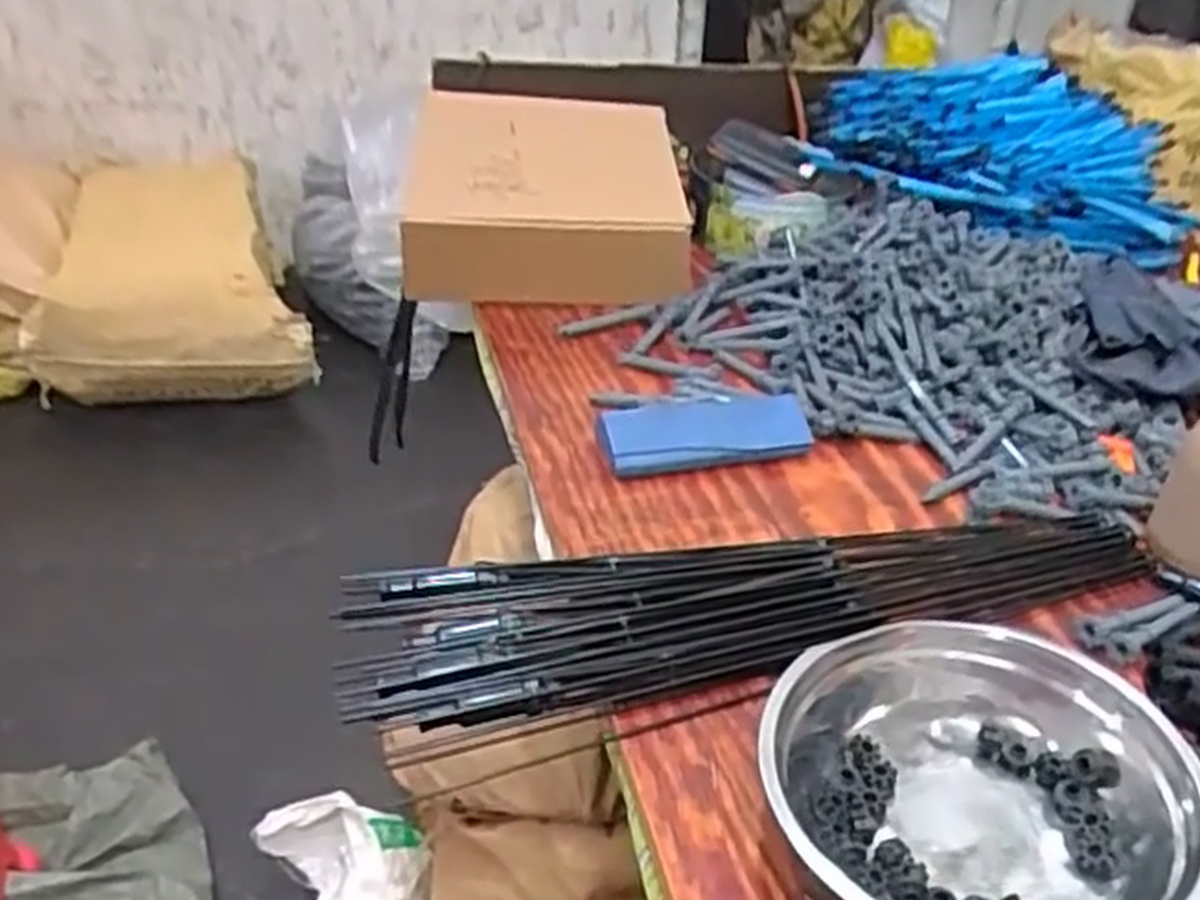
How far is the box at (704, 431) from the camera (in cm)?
84.1
